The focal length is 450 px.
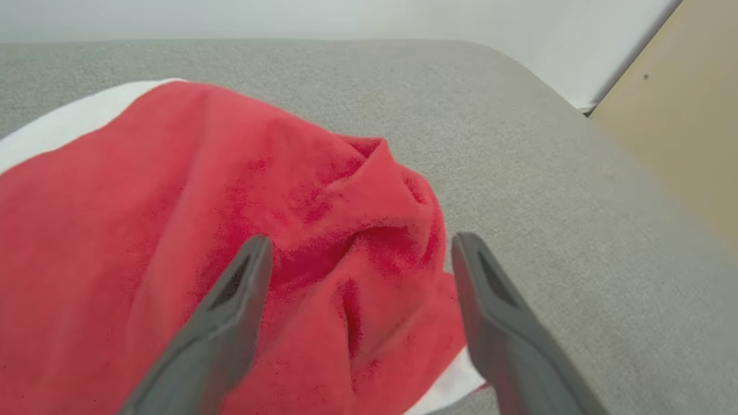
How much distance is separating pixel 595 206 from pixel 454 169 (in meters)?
0.137

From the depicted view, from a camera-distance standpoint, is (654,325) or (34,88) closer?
(34,88)

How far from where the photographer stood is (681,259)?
36.8cm

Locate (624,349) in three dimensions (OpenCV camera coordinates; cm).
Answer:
(15.6, 8.7, 26.5)

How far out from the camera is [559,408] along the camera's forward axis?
65 millimetres

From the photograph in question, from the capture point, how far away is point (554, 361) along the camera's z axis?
0.072 m

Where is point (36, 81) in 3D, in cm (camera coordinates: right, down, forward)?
(-18.5, -7.0, 23.8)

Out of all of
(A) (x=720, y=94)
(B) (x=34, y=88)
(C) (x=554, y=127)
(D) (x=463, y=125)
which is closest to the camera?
(B) (x=34, y=88)

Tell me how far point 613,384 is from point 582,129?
1.020 feet

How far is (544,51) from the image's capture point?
91.4cm

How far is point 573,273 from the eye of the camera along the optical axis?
291 millimetres

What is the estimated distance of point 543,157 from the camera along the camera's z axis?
1.279 ft

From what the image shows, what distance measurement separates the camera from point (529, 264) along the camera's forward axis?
0.278 metres

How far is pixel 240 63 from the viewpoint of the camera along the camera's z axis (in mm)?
331

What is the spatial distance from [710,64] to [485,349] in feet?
3.968

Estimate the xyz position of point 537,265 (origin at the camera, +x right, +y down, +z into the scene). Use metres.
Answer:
(0.107, 0.037, 0.282)

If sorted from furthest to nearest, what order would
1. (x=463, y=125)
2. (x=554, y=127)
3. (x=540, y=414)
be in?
(x=554, y=127)
(x=463, y=125)
(x=540, y=414)

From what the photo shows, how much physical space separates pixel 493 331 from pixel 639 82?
1253mm

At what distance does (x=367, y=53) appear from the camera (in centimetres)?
42.3

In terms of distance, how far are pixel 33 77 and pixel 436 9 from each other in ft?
1.851

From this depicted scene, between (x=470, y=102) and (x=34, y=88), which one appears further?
(x=470, y=102)

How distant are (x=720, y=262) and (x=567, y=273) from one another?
0.733 feet
